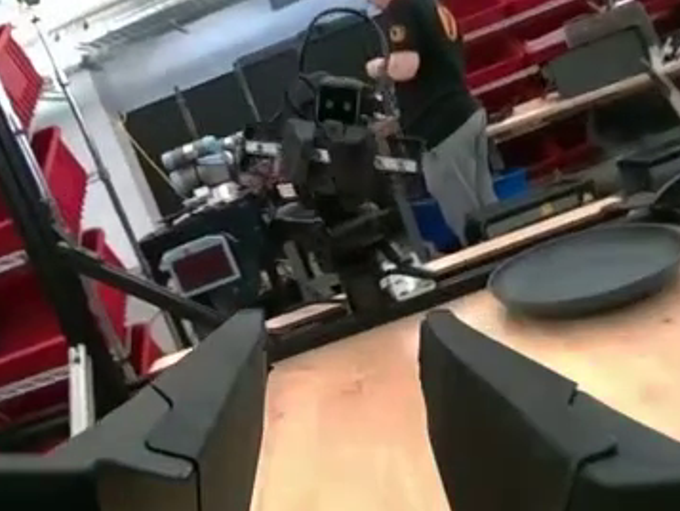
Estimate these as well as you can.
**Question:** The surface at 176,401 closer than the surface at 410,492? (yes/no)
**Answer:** yes

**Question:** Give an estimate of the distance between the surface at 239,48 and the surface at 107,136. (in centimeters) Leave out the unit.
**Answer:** 123

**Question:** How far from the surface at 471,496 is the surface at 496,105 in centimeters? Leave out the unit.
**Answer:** 387

